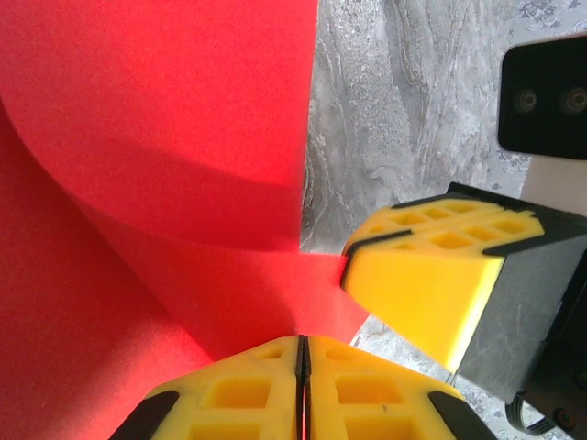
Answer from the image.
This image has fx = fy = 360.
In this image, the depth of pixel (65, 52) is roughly 66 mm.
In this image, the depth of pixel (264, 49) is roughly 109 mm.
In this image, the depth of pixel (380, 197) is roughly 214 mm.
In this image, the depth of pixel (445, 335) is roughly 97 mm.
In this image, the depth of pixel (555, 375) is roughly 120 mm.
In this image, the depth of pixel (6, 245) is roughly 63 mm.
